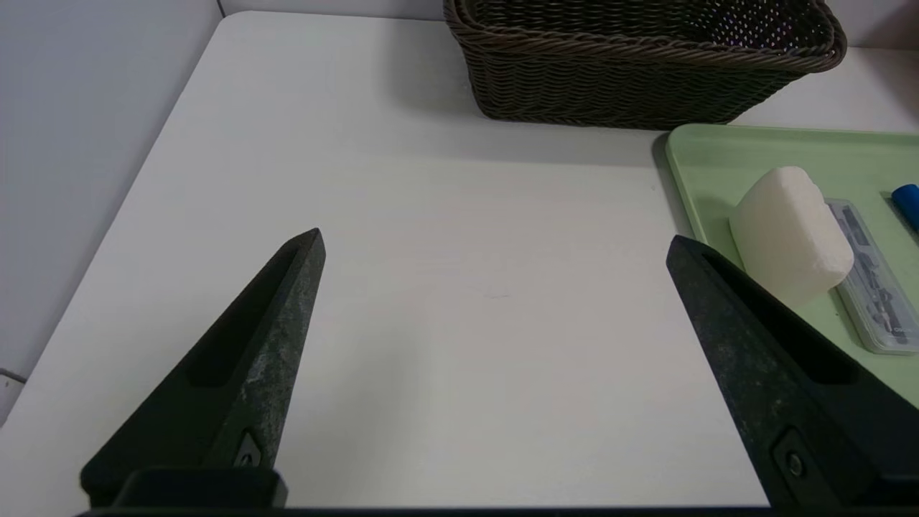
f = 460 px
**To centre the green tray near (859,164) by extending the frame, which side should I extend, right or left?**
right

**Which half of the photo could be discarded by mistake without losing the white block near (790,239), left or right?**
left

